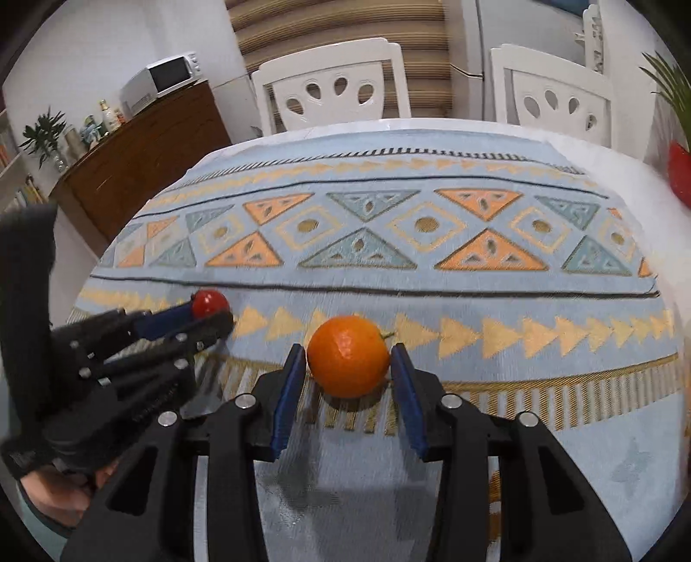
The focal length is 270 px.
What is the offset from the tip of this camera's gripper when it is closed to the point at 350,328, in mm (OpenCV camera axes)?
(1, -18, -17)

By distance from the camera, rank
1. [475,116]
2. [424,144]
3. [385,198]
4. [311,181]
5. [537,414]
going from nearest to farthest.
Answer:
[537,414]
[385,198]
[311,181]
[424,144]
[475,116]

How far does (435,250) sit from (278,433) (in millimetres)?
157

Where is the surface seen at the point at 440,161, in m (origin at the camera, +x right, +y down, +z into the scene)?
(0.099, -0.130, 0.248)

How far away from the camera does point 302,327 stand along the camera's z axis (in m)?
0.166

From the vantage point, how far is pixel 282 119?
0.560 m

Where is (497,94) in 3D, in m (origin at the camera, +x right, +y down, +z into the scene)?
(0.314, -0.396, 0.380)

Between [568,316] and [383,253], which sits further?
[383,253]

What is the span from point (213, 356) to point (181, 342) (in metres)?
0.052

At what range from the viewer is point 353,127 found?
15.93 inches

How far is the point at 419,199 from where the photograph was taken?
0.715 ft

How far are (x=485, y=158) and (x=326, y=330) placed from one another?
0.896ft

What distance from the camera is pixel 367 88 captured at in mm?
511

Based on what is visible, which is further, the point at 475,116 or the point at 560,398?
the point at 475,116

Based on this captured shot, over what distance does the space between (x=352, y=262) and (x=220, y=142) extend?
1779 millimetres

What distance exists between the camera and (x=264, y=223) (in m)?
0.241

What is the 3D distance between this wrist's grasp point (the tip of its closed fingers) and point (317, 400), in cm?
3.1

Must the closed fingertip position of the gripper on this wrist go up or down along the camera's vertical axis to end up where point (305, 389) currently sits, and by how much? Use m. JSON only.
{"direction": "down", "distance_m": 0.022}

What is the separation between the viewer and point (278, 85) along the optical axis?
50.2 centimetres

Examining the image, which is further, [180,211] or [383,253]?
[180,211]

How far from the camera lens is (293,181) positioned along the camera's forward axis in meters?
0.274

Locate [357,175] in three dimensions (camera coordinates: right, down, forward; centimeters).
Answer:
(1.2, -11.3, 25.8)

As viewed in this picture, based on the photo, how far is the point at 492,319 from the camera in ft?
0.468

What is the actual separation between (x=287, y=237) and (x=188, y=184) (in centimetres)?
28.2

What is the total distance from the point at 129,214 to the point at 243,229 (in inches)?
46.58

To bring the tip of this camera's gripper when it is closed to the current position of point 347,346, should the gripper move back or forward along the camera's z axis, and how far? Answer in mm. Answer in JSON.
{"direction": "back", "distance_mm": 22}

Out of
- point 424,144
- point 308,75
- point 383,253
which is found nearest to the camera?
point 383,253
